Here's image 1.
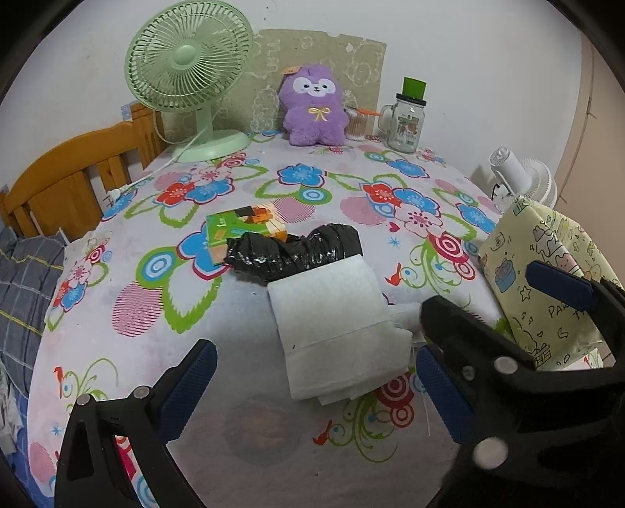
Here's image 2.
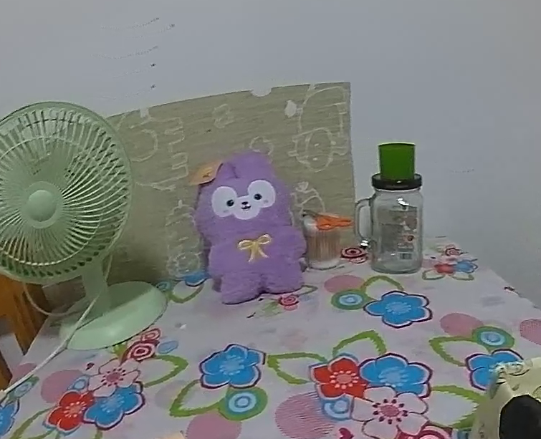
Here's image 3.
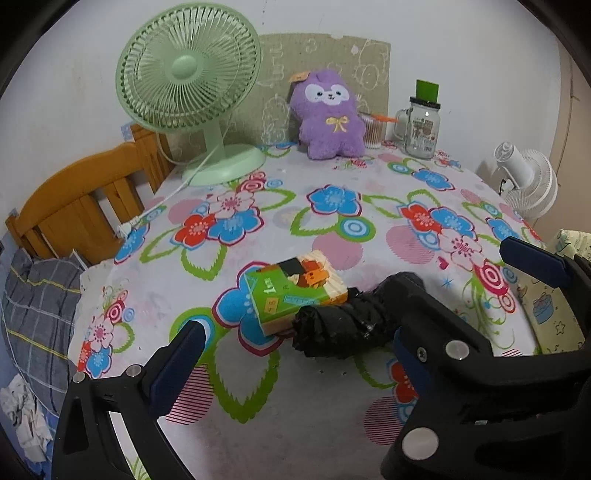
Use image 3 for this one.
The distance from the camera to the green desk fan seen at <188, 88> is 212 millimeters.
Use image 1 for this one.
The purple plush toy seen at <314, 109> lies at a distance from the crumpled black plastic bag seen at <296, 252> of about 382 millimeters.
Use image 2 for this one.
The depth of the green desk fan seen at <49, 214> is 452 millimeters.
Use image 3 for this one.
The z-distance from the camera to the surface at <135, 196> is 496 millimeters.
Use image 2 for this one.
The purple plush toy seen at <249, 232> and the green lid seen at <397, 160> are 224 millimeters apart.
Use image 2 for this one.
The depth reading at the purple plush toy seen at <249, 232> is 605 millimeters.
